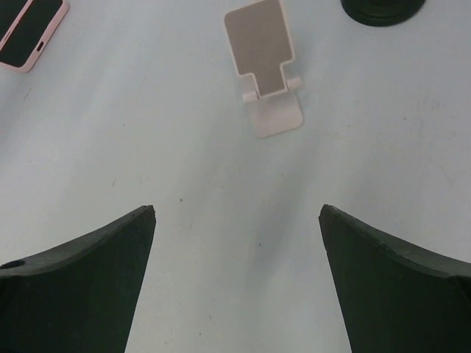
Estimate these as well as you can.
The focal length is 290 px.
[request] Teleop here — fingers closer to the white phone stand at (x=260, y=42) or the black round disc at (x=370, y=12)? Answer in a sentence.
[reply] Of the two candidates, the white phone stand at (x=260, y=42) and the black round disc at (x=370, y=12), the one nearest the TCP is the white phone stand.
